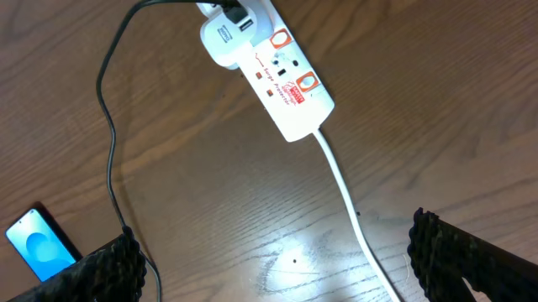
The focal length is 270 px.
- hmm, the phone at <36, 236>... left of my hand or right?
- Left
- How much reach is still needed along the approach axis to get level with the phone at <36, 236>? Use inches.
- 8.8in
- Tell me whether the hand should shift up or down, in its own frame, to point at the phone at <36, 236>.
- Down
